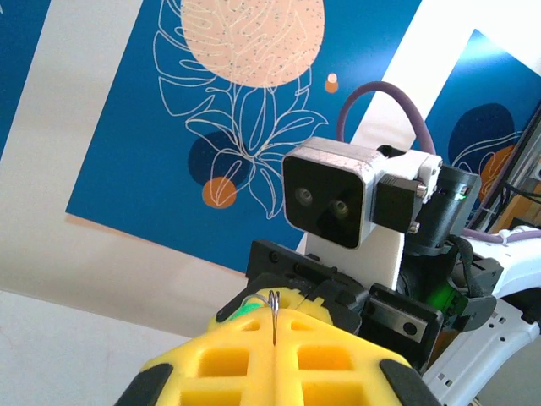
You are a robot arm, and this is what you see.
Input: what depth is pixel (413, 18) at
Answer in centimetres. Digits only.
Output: 59.3
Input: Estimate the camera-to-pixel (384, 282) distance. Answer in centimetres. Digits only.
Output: 16.6
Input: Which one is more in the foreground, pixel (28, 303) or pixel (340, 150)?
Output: pixel (340, 150)
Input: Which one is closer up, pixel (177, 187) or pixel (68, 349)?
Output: pixel (68, 349)
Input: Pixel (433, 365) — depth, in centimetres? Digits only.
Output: 43.2
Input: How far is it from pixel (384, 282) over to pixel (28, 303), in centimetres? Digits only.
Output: 56.8
